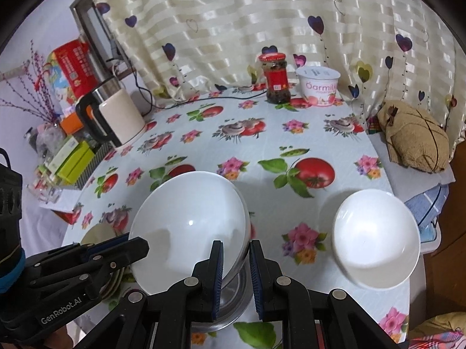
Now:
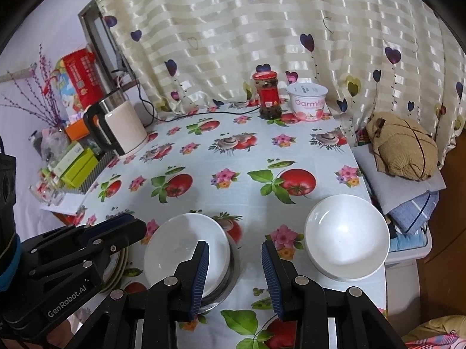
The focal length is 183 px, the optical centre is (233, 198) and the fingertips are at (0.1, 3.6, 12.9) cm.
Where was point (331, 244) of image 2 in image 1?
[356, 245]
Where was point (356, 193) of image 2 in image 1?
[378, 186]
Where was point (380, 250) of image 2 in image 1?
[409, 252]
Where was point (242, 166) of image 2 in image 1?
[251, 154]
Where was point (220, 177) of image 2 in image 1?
[227, 167]
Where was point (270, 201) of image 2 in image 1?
[285, 195]
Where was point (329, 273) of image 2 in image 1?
[354, 278]
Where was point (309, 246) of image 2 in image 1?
[337, 248]
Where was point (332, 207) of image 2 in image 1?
[359, 204]
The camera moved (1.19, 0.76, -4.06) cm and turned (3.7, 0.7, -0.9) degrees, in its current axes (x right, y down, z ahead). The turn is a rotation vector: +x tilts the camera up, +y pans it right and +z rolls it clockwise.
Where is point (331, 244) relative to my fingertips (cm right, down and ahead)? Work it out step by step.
Match in image 1: (356, 245)
Lens distortion: too large to triangulate
Depth by eye ≈ 22.0 cm
Right of the camera ≈ 13.5 cm
Down from the camera ≈ 6.4 cm
From the fingertips = (right, down, depth) - fingertips = (13.5, 6.4, 22.0) - (0.1, 3.6, 12.9) = (13.4, 2.8, 9.1) cm
Would the fingertips close on that exact spot? no
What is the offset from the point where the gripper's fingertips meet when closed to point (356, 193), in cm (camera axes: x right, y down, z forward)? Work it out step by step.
Match in image 1: (378, 186)
Lens distortion: too large to triangulate
Depth by eye ≈ 26.3 cm
Right of the camera ≈ 21.1 cm
Down from the camera ≈ -0.8 cm
From the fingertips = (right, down, depth) - fingertips = (21.1, -0.8, 26.3) - (0.1, 3.6, 12.9) = (21.0, -4.4, 13.4) cm
Would the fingertips close on that exact spot? no
